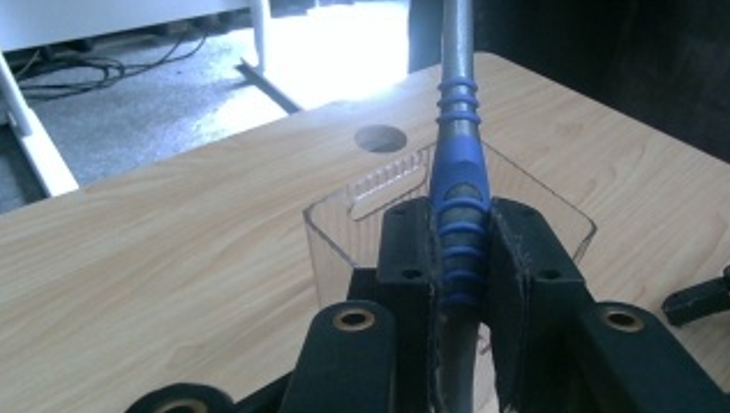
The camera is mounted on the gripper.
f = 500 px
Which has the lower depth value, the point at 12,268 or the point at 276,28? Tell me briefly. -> The point at 12,268 is nearer.
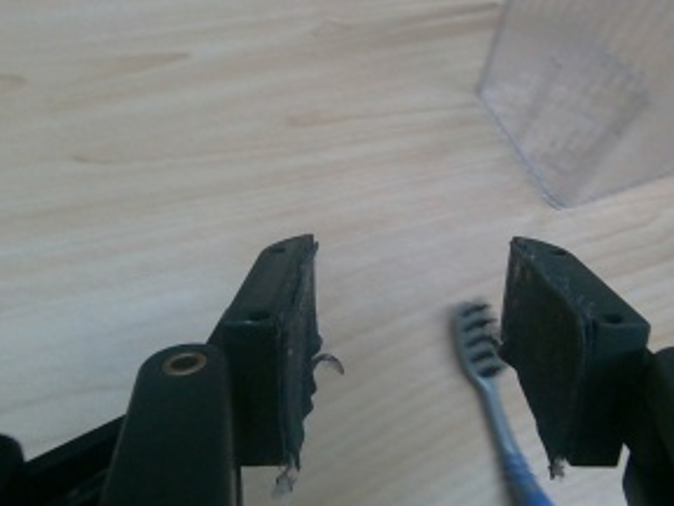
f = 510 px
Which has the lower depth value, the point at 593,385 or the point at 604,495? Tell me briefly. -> The point at 593,385 is nearer.
